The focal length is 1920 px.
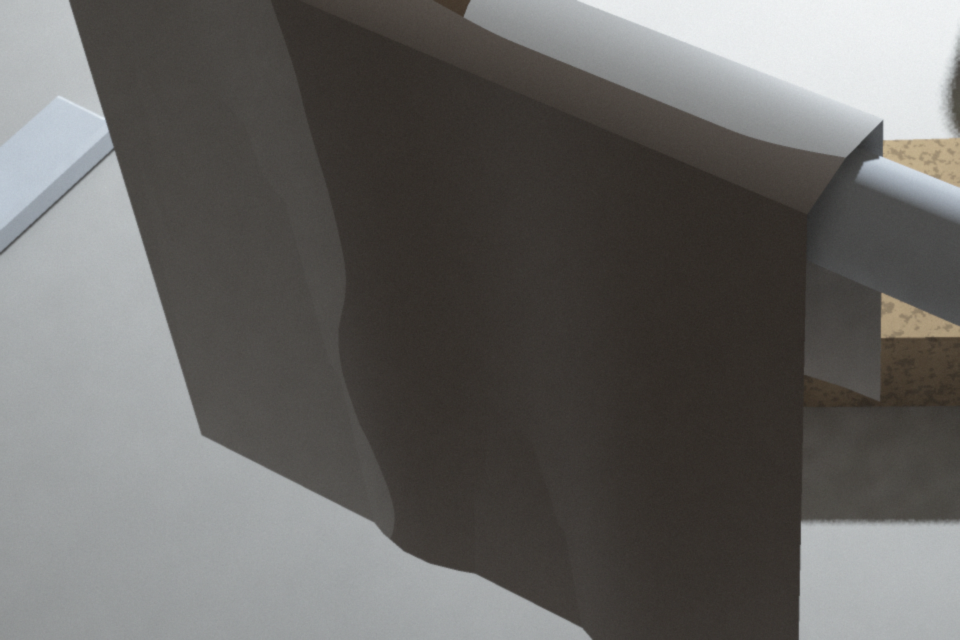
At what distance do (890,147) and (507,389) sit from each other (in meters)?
0.223

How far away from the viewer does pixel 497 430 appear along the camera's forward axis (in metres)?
0.453

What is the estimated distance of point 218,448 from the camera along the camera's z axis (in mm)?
606

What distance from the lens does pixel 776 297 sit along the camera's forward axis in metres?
0.349

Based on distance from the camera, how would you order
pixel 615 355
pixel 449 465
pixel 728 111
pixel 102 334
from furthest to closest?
1. pixel 102 334
2. pixel 449 465
3. pixel 615 355
4. pixel 728 111

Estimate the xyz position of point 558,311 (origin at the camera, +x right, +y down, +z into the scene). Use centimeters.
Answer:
(1.6, -0.2, 39.7)

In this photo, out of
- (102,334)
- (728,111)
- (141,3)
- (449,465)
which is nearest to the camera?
(728,111)

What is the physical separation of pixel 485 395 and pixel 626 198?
0.101 m

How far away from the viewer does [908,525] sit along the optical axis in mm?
558

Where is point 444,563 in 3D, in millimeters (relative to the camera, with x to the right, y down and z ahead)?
(-9, 65, 510)

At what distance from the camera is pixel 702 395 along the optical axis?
383mm

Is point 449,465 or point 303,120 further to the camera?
point 449,465

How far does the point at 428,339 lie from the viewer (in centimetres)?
43.7

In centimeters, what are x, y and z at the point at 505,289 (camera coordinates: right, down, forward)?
(0.5, -0.6, 40.7)

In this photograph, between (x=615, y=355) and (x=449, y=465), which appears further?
(x=449, y=465)

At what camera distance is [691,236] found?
0.351 metres

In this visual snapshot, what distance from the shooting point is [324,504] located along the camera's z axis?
588 mm

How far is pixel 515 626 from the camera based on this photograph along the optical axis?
21.74 inches

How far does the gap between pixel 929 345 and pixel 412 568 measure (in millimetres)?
165

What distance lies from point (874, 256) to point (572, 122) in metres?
0.061

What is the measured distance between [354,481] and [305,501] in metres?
0.079

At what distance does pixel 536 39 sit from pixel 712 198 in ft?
0.158
